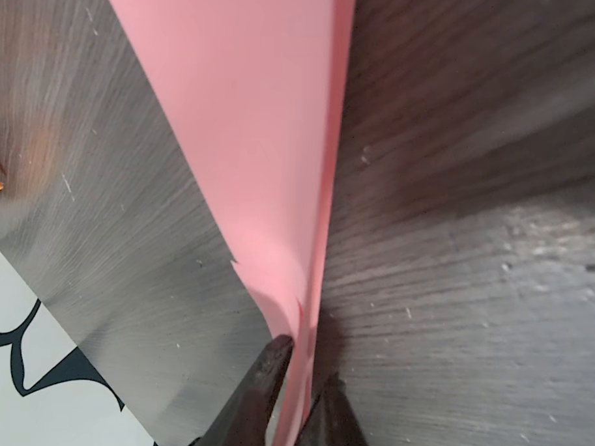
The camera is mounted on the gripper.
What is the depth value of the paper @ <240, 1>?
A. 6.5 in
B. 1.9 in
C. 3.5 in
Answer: C. 3.5 in
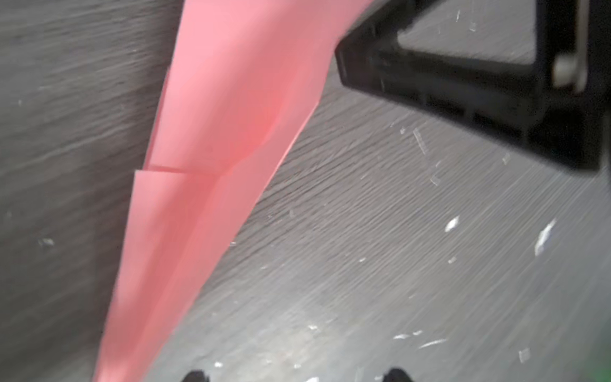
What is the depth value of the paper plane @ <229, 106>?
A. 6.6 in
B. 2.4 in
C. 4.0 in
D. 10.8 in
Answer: A. 6.6 in
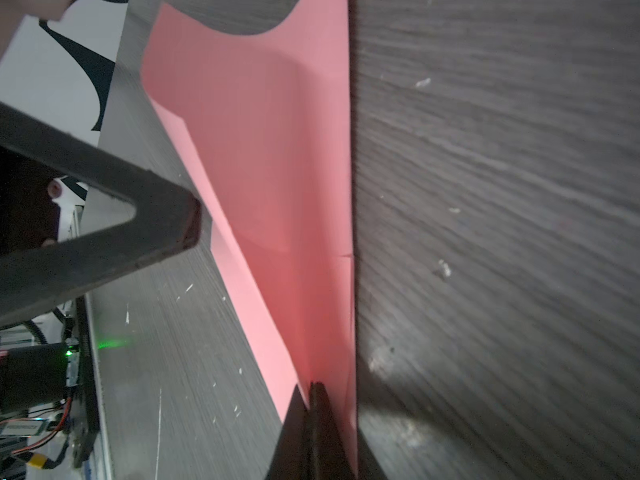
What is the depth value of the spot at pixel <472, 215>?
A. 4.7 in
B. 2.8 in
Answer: B. 2.8 in
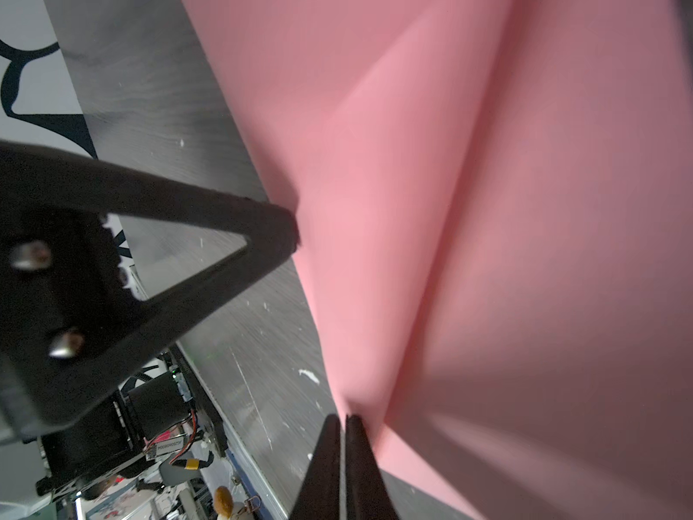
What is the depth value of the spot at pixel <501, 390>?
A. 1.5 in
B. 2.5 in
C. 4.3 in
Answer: B. 2.5 in
